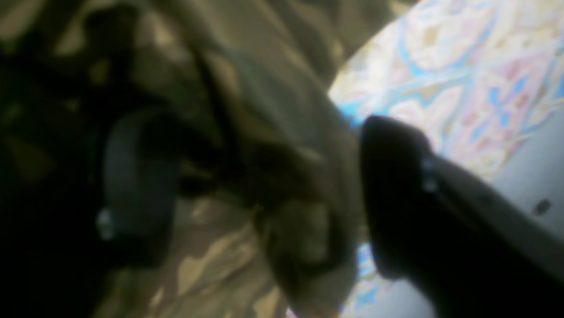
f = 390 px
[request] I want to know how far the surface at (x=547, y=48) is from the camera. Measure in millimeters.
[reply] 309 millimeters, roughly.
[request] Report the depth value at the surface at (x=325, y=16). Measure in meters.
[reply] Roughly 0.17 meters from the viewpoint.
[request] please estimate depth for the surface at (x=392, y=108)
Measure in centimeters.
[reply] 24 centimeters from the camera.
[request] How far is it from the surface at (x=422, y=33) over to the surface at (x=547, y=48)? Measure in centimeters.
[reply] Somewhere around 15 centimeters.
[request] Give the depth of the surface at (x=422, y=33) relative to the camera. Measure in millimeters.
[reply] 220 millimeters, roughly.
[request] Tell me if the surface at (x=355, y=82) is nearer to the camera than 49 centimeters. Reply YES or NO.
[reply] YES
